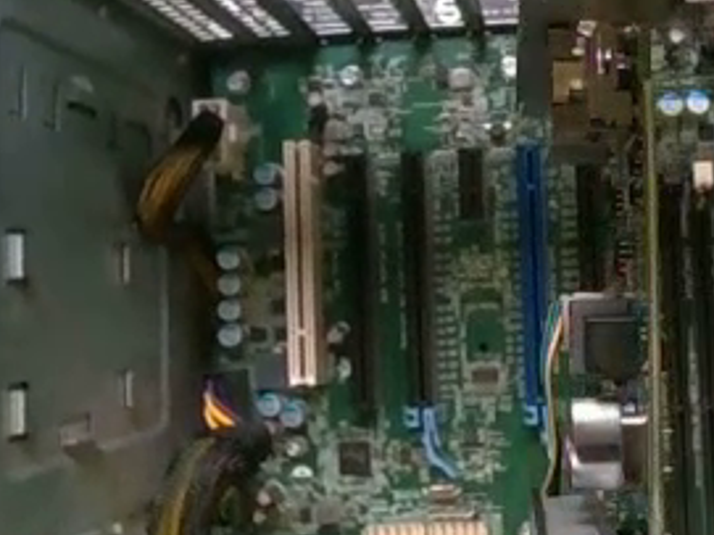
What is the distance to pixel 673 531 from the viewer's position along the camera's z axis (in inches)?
13.62

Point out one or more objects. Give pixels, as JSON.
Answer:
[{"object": "gpu", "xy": [591, 375]}]

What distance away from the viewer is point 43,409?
0.283 metres

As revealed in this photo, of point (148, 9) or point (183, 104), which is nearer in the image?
point (148, 9)

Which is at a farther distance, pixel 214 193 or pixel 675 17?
pixel 214 193

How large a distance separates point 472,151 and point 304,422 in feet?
0.372

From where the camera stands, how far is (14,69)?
27.4 centimetres

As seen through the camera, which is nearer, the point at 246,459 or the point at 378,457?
the point at 246,459

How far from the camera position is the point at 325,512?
375mm

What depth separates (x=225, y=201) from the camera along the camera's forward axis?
0.389m

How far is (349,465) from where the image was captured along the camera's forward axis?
374mm

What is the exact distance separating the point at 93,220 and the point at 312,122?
98 mm

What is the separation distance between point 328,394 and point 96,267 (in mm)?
100

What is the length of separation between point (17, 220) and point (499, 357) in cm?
16.9

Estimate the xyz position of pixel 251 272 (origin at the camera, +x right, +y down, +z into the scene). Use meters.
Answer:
(-0.037, 0.002, 0.385)

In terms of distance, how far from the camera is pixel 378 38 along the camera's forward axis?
379 millimetres

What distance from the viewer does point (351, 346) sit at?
1.233ft

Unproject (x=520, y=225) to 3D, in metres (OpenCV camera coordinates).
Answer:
(0.058, -0.015, 0.361)
